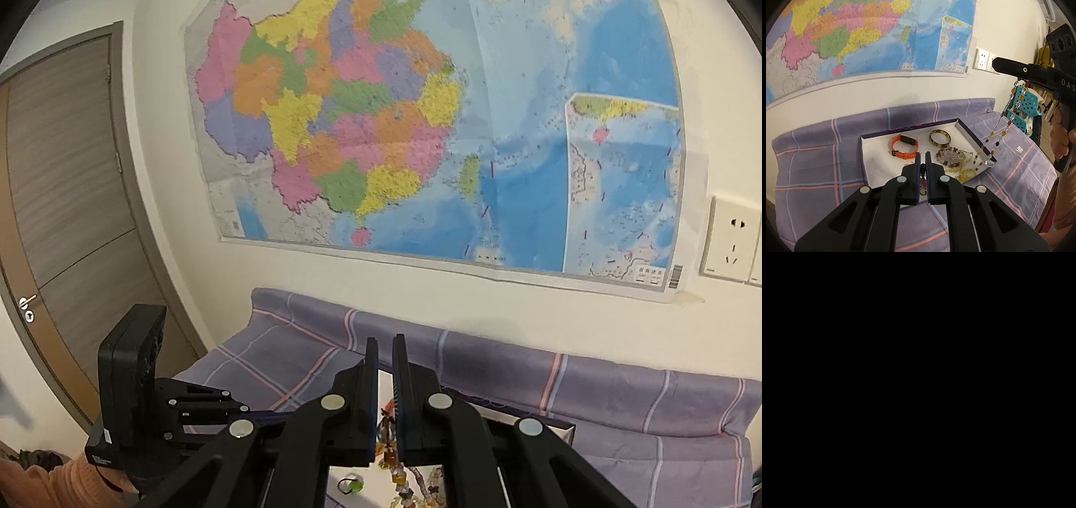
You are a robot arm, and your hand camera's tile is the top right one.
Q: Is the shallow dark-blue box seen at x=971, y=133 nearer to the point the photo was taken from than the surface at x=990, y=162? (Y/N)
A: N
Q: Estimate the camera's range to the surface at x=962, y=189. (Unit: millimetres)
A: 66 mm
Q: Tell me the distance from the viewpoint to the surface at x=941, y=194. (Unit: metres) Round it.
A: 0.07 m
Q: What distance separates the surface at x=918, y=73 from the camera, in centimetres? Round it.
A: 33 cm
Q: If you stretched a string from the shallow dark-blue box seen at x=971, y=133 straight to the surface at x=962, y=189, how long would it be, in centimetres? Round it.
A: 29 cm
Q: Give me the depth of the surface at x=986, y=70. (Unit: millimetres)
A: 446 mm
